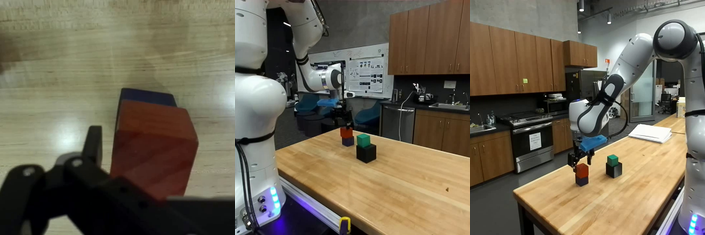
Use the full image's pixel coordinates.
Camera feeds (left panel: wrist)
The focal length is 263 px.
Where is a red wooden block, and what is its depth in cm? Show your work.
Pixel: (155, 154)
Edges: (113, 143), (194, 158)
Size in the image = √((194 - 113)² + (158 - 143)²) = 82 px
Real size ≈ 5.0 cm
Distance = focal length · real size / size in the image = 263 · 5.0 / 82 = 16.0 cm
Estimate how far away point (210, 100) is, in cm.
25.0
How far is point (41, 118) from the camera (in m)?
0.270
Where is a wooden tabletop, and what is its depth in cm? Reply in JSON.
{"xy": [219, 149], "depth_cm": 27.1}
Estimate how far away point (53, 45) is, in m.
0.240
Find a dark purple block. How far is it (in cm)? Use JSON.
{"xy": [147, 96], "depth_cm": 23.4}
